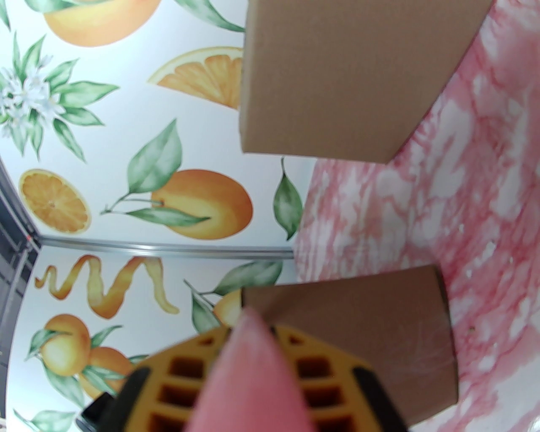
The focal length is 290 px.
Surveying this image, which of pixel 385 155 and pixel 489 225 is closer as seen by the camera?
pixel 489 225

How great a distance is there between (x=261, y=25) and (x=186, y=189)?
0.591 m

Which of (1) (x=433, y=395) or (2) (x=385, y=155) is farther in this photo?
(2) (x=385, y=155)

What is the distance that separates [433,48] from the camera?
0.144 meters

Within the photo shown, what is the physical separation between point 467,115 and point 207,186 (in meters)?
0.610

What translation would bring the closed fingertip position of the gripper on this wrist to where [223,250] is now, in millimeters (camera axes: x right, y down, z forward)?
(-96, 101, 792)

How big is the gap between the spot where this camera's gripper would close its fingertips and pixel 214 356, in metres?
0.026

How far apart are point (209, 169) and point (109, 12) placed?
43.5 centimetres

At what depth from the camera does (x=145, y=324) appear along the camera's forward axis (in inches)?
27.86

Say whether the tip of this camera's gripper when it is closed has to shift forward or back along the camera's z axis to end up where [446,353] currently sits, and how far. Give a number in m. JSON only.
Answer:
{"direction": "forward", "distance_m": 0.060}

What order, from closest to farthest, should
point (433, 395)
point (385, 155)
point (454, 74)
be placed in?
1. point (433, 395)
2. point (454, 74)
3. point (385, 155)

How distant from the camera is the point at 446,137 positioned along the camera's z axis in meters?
0.189

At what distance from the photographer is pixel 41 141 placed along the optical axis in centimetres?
56.2

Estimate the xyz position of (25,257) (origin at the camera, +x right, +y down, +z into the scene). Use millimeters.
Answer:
(-2309, 548, 2044)

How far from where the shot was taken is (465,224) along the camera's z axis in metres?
0.167

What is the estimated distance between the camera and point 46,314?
2.156 ft

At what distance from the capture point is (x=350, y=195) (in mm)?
413

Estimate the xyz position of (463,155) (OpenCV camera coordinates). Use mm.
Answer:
(165, -37, 169)

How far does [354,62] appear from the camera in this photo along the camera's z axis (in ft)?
0.553

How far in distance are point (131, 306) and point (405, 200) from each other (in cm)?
77.6

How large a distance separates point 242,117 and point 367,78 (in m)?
0.117

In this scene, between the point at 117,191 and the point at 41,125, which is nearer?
the point at 41,125

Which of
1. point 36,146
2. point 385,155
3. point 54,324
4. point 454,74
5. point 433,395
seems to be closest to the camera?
point 433,395

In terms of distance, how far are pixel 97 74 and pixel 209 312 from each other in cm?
68.0

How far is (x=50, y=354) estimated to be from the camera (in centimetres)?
57.0

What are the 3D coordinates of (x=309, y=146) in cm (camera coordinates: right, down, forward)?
(5.4, -5.4, 26.2)

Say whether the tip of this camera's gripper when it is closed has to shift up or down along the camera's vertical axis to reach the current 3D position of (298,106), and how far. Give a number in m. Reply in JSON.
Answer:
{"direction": "up", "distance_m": 0.126}
